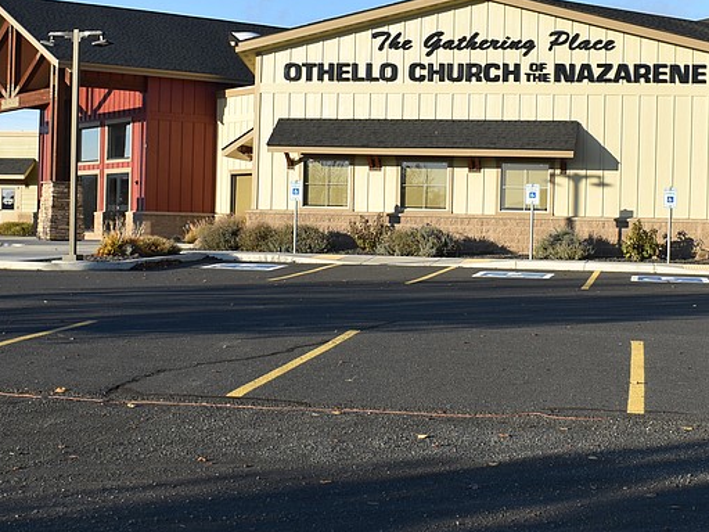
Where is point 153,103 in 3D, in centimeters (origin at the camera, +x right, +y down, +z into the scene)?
(-643, -521, 3923)

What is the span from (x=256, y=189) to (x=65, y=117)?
8.99m

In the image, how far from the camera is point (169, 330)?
1372 centimetres

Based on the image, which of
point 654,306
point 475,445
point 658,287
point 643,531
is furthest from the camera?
point 658,287

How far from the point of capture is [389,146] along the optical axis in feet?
107

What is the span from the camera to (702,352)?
39.2 feet

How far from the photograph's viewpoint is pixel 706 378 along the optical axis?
10.3 meters

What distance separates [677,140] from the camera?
32.0 meters

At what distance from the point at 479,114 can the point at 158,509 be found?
92.5 feet

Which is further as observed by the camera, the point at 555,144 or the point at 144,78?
the point at 144,78

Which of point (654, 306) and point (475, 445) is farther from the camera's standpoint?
point (654, 306)

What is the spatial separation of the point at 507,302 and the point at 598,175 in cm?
1578

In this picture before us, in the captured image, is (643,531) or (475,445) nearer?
(643,531)

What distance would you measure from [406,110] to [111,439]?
88.0 feet

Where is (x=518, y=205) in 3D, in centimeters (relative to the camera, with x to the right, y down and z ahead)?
(444, -163, 3284)

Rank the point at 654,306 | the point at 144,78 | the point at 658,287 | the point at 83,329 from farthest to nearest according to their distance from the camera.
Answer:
the point at 144,78, the point at 658,287, the point at 654,306, the point at 83,329

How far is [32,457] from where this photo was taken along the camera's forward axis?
735 centimetres

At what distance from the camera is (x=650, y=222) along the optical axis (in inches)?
1253

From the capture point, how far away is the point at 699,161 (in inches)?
1251

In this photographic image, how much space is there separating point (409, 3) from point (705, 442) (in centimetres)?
2690

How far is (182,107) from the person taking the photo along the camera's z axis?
3988 centimetres

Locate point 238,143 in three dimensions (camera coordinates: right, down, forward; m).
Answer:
(-3.53, -3.76, 37.50)

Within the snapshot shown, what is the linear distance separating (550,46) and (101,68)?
13.5 m
